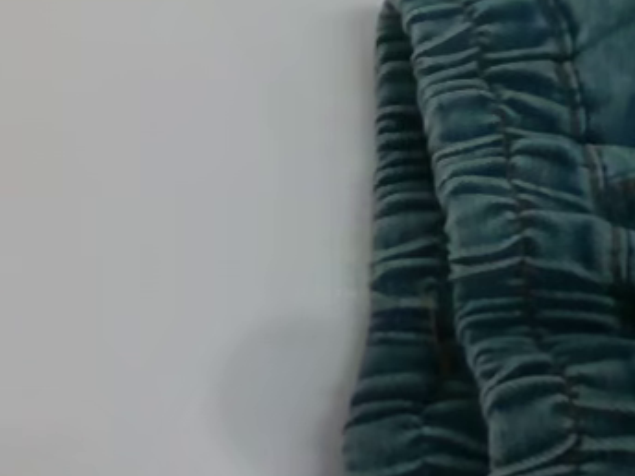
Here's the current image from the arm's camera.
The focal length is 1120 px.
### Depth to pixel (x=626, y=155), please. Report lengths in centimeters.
The camera is 28.3 cm from pixel (x=626, y=155).

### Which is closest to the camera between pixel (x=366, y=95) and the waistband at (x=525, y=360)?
The waistband at (x=525, y=360) sits closer.

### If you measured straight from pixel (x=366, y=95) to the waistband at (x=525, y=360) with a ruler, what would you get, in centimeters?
About 9.5 cm apart.

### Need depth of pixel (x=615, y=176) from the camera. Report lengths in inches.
That's 10.9 in.

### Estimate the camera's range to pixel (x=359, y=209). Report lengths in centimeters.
It's 28.7 cm away.

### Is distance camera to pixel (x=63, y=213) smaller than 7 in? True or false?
false

